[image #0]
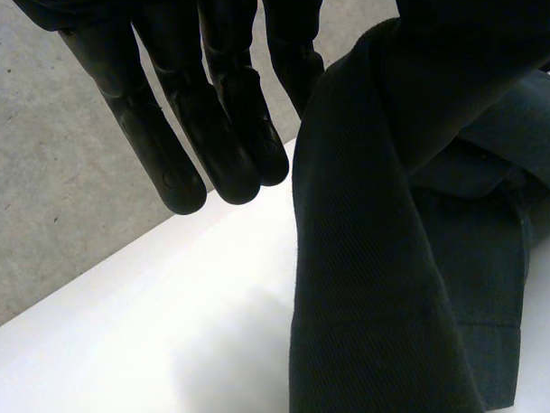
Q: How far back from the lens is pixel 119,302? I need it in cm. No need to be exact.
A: 44cm
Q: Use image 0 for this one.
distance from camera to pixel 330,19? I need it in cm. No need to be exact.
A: 80cm
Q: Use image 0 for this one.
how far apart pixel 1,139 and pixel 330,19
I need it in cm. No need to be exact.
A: 68cm
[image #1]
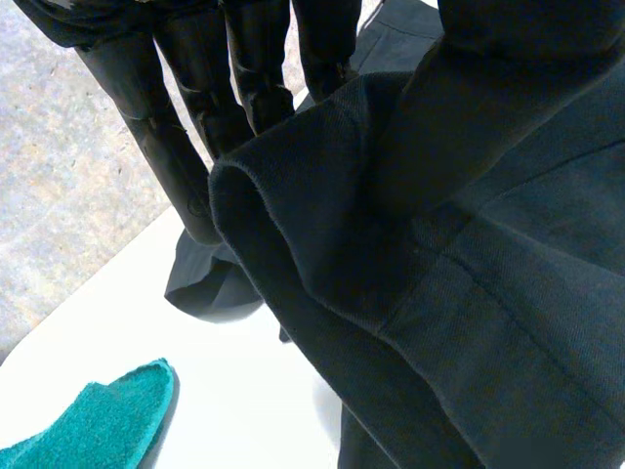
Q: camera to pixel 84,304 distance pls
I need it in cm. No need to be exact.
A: 58cm
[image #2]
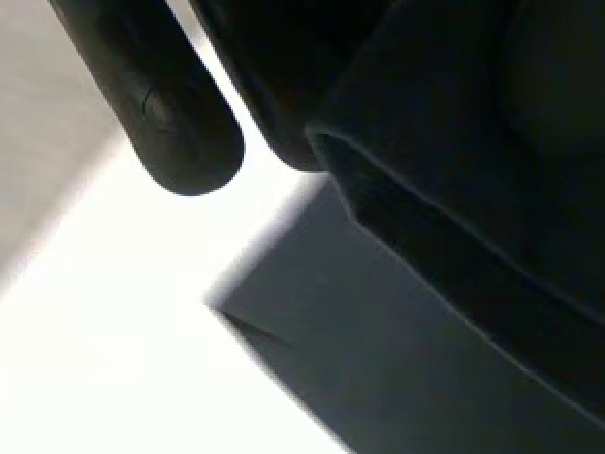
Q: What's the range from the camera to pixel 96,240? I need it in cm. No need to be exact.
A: 60cm
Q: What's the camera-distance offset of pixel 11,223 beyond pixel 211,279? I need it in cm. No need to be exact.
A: 23cm
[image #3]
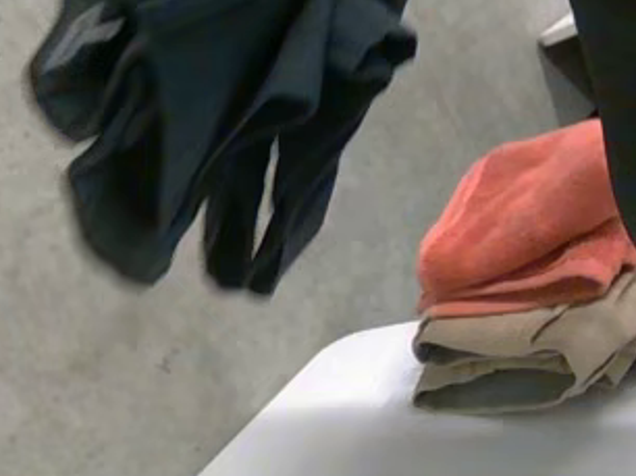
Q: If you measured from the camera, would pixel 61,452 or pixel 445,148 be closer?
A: pixel 61,452
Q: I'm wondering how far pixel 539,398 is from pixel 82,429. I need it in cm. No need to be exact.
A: 39cm
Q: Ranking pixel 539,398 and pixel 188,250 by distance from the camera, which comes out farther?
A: pixel 188,250
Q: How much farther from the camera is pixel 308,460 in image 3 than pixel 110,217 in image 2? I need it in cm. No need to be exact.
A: 11cm
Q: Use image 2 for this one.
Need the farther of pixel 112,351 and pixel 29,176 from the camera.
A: pixel 29,176
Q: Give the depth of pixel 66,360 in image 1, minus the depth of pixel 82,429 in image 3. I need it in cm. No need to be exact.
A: -25cm
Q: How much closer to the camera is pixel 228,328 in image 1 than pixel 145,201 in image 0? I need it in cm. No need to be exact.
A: 32cm
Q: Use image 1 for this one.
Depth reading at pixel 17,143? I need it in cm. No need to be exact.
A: 56cm
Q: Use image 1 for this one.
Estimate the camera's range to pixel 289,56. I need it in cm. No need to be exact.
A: 71cm
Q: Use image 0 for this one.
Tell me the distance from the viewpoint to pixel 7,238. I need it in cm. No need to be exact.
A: 55cm
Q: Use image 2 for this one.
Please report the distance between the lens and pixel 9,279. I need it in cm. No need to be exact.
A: 69cm
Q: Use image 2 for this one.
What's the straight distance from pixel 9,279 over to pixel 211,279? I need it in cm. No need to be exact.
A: 30cm
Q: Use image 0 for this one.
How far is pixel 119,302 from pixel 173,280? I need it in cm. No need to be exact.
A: 8cm
